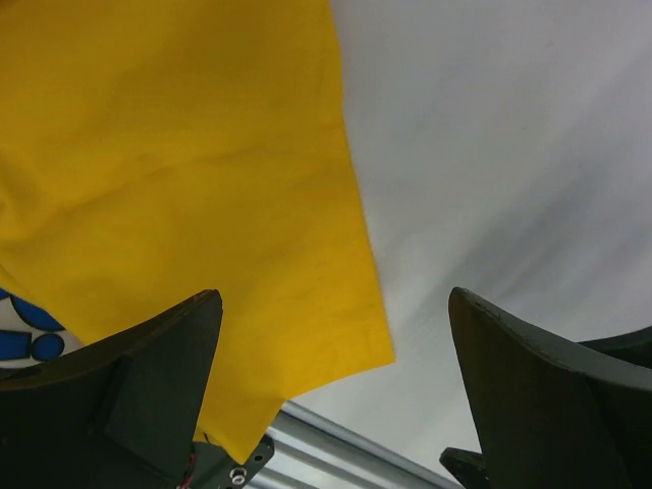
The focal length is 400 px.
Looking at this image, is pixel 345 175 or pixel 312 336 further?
pixel 312 336

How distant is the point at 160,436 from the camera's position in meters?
0.098

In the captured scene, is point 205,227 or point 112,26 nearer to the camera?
point 112,26

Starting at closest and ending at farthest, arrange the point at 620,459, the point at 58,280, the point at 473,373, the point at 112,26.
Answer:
the point at 620,459 → the point at 473,373 → the point at 112,26 → the point at 58,280

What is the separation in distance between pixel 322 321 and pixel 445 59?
18.6cm

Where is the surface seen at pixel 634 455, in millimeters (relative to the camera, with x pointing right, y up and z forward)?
(45, -32, 59)

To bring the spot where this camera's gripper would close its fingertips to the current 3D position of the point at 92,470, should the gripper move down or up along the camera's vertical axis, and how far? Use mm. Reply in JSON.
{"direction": "down", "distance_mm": 23}

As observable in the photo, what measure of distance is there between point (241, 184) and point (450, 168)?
0.132m

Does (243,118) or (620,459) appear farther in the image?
(243,118)

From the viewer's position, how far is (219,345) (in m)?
0.272

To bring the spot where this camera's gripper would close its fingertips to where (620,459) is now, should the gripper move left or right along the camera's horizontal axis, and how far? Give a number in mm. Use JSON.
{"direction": "right", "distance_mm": 44}

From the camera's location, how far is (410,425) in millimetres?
349

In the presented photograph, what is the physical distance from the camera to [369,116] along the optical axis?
9.12 inches

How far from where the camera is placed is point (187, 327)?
11.5 cm

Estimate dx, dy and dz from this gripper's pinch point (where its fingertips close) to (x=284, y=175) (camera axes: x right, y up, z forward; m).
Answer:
(-0.029, 0.061, 0.088)

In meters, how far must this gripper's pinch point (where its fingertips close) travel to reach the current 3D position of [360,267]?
0.126

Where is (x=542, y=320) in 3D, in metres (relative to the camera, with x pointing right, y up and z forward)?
(0.174, -0.062, 0.325)

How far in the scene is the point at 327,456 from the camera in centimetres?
34.9

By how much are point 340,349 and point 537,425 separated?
0.224 m

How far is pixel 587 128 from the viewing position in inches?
10.28

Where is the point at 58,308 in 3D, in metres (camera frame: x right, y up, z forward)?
(-0.150, -0.035, 0.216)

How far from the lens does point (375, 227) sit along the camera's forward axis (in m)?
0.263

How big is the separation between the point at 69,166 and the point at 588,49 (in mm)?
307

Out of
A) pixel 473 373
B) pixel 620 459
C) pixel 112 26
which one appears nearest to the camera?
pixel 620 459

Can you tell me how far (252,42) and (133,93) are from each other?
6.6cm

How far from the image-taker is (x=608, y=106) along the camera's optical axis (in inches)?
10.13

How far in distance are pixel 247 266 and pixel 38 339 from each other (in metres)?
0.142
